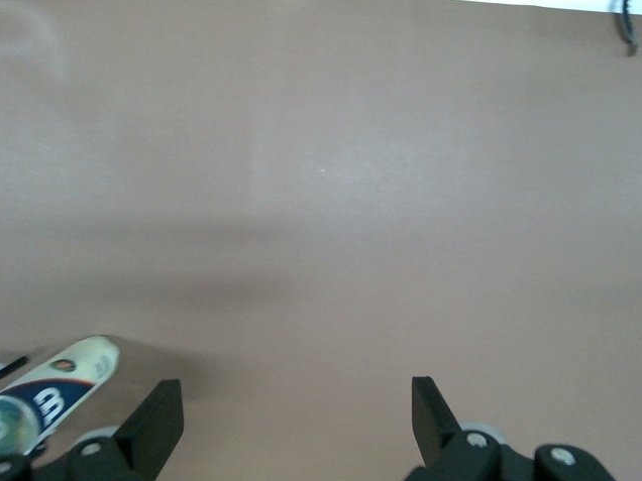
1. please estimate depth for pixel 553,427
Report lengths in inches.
~26.8 inches.
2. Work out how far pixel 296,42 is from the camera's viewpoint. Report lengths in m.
~0.586 meters.
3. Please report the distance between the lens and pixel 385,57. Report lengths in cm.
~59.6 centimeters.
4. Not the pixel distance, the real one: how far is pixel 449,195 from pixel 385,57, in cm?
~23.5 centimeters.
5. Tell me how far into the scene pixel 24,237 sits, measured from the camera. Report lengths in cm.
~59.4 centimeters.
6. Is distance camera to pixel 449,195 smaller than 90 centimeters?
Yes.
